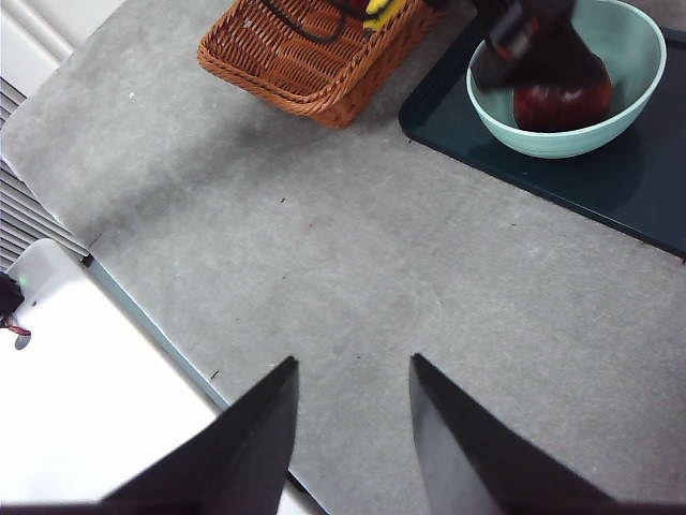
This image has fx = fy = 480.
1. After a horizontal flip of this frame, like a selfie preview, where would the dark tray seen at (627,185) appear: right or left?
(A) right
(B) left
(B)
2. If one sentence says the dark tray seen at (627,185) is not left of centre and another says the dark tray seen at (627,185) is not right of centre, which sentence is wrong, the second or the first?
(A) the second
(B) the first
(A)
